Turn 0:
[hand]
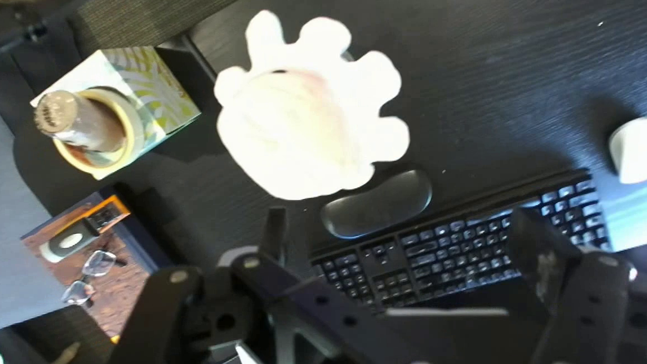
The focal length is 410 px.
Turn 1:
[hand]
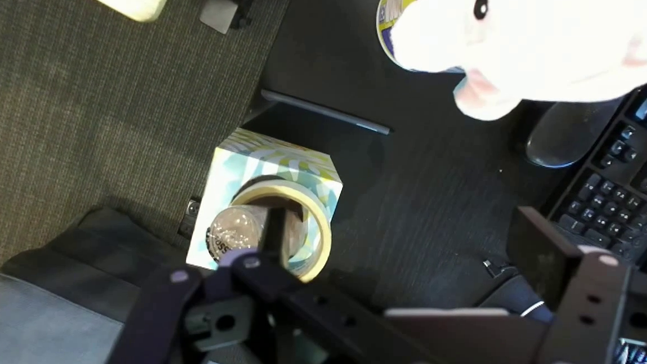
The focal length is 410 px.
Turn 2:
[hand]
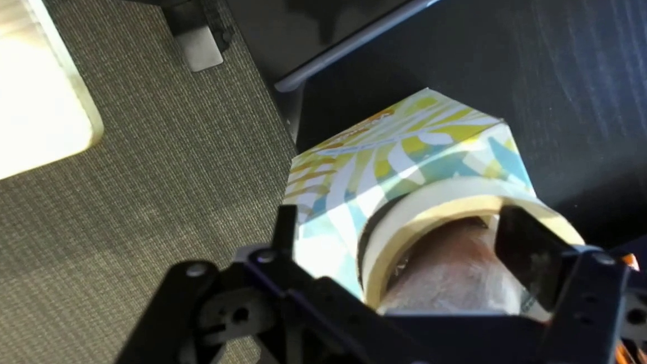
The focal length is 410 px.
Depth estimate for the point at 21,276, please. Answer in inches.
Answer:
approx. 46.0 in
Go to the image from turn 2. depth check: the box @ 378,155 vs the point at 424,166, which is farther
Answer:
the box @ 378,155
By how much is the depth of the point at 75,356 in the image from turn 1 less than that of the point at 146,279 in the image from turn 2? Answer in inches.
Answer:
12.9 in
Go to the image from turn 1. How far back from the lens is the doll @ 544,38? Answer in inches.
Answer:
approx. 7.0 in
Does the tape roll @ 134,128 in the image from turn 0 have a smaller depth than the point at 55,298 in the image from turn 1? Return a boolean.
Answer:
true
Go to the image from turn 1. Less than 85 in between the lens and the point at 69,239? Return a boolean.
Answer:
true
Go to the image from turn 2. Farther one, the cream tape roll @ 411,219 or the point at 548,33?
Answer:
the point at 548,33
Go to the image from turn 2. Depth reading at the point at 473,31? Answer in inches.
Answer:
approx. 10.9 in
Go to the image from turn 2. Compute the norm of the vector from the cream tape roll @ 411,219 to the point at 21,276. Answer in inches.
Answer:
approx. 54.0 in
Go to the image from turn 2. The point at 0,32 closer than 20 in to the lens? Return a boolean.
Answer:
true
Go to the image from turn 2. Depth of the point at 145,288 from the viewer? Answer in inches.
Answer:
approx. 47.1 in
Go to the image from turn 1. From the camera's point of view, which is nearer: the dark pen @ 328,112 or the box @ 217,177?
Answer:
the box
